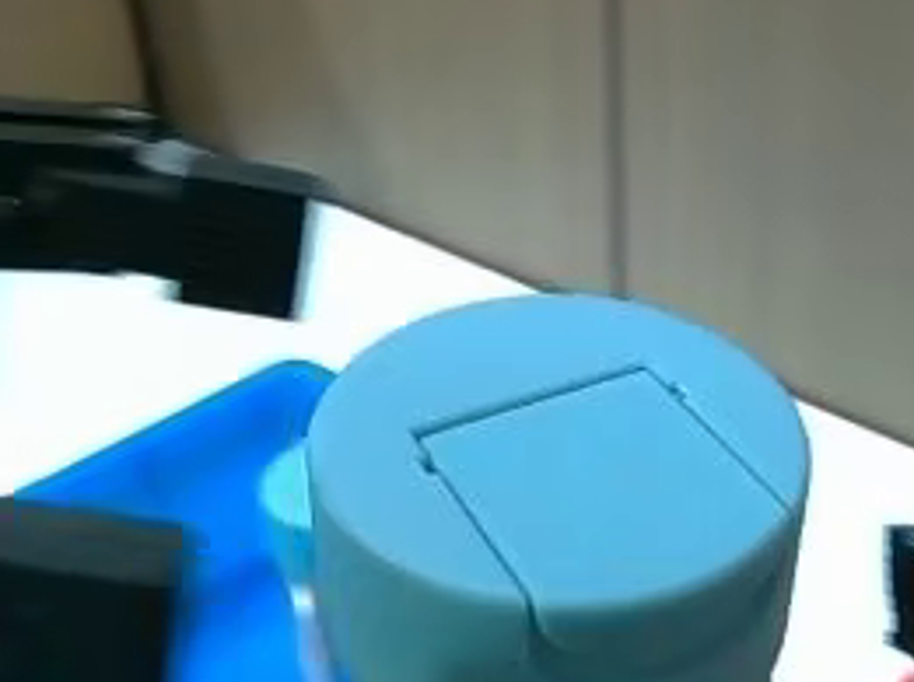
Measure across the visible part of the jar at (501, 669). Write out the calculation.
True span: about 4.0 cm
Opposite edges: (336, 677), (776, 656)
Span in the image = sqrt((776 - 336)^2 + (677 - 656)^2) = 441 px
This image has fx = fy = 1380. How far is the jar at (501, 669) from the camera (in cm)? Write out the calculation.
Distance = focal length * true span / span in the image = 1380 * 4.0 / 441 = 12.5 cm
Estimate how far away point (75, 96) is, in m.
0.856
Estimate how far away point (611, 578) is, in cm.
10.8
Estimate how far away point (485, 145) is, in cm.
68.9
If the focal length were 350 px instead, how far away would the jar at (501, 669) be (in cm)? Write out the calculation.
Distance = focal length * true span / span in the image = 350 * 4.0 / 441 = 3.2 cm
